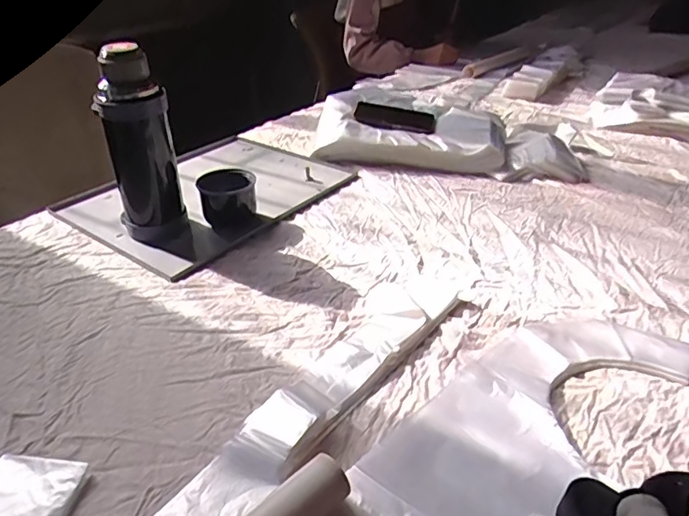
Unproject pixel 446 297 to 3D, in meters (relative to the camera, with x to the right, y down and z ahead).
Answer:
(0.125, 0.049, 0.658)

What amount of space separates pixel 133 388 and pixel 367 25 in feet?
5.036

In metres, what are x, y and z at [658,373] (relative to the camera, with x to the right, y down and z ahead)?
(0.324, 0.119, 0.559)

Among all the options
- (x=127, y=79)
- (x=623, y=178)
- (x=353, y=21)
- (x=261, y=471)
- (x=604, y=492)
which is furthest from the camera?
(x=353, y=21)

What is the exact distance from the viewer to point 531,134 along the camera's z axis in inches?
40.52

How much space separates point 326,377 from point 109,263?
0.387 m

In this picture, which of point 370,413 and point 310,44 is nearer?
point 370,413

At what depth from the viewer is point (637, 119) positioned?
3.785 ft

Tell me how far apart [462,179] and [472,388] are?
52.2 cm

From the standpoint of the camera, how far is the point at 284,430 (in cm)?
46.7

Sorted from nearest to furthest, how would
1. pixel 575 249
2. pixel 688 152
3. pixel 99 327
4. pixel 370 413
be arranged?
1. pixel 370 413
2. pixel 99 327
3. pixel 575 249
4. pixel 688 152

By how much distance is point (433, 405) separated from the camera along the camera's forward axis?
1.688 feet

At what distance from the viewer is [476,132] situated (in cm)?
104.9

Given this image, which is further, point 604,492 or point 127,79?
point 127,79

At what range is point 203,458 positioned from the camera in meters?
0.466

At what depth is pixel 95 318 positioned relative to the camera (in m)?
0.634

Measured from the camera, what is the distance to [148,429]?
49.2 cm

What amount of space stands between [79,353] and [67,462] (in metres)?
0.156

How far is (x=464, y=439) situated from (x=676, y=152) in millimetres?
898

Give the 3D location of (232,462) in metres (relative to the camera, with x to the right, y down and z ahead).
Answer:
(-0.095, 0.174, 0.444)

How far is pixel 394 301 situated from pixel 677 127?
86.4cm

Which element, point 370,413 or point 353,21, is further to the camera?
point 353,21

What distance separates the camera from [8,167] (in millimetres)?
1210
